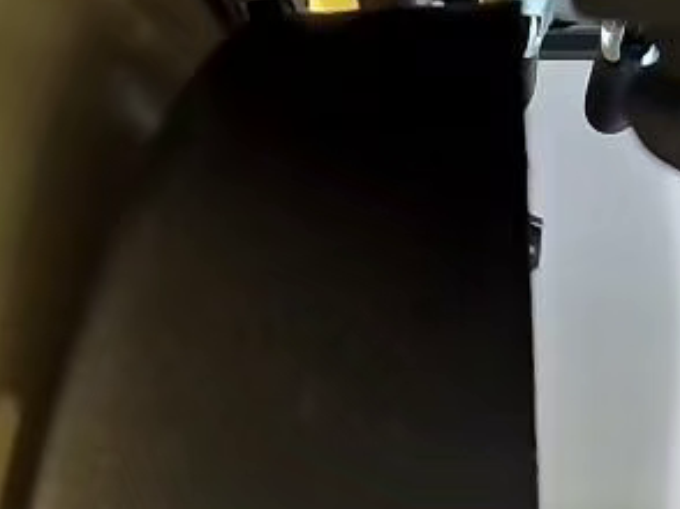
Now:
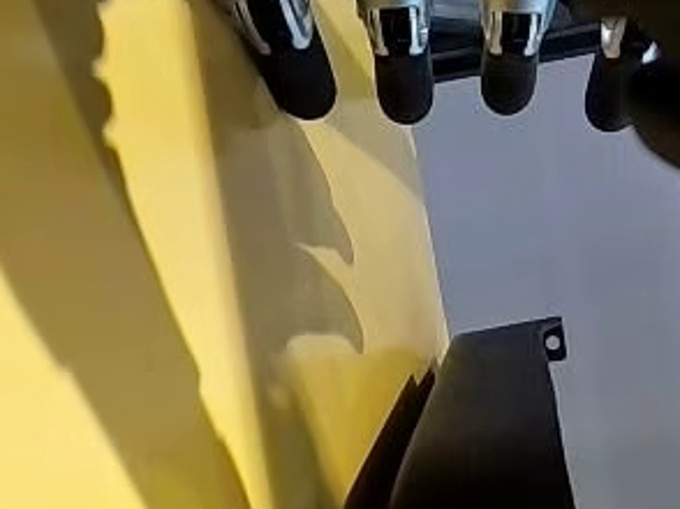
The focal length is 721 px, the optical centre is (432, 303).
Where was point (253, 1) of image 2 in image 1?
on the gripper
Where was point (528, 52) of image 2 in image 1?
on the gripper
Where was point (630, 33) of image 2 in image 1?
on the gripper
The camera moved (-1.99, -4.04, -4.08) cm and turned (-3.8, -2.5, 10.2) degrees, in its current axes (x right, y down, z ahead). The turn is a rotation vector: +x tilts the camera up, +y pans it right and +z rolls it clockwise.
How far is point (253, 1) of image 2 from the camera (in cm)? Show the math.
Same point in image 1: it moves with the camera, so can't triangulate
Depth ~ 12.6 cm
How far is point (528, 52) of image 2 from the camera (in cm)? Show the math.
Same point in image 1: it moves with the camera, so can't triangulate
Depth ~ 17.9 cm
